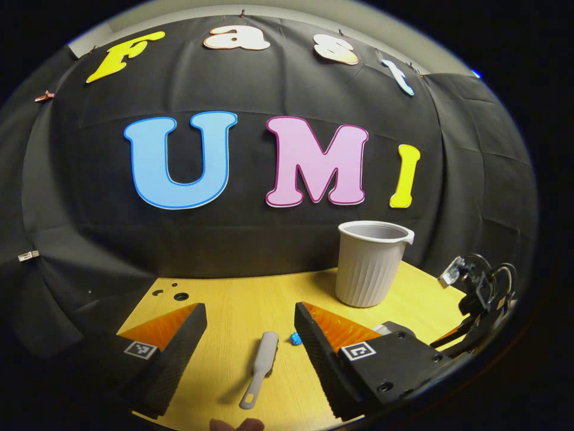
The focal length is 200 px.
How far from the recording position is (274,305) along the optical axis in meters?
0.50

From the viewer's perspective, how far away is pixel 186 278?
55.1 cm

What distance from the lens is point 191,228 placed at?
1.616 ft

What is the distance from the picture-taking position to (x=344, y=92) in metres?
0.48

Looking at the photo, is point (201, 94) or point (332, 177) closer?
point (201, 94)

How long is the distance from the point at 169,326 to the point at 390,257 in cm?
47.2

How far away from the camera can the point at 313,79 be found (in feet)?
1.45

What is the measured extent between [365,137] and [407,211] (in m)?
0.40

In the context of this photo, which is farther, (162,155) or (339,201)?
(339,201)

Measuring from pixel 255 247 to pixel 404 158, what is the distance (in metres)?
0.68

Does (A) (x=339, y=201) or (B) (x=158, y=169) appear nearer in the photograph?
(B) (x=158, y=169)

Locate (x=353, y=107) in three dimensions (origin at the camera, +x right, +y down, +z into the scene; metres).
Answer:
(0.236, -0.394, 0.509)

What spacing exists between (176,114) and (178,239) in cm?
41.0

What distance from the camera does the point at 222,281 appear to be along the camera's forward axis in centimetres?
59.3

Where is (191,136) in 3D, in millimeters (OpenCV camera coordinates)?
(-235, -236, 406)

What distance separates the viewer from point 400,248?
41.9cm

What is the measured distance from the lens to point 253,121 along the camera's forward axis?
0.45m

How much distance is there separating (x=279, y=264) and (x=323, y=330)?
0.53 meters

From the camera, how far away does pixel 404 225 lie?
0.73 m

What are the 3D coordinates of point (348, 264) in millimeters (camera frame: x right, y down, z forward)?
(169, 147, 482)

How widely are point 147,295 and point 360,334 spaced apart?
627 millimetres
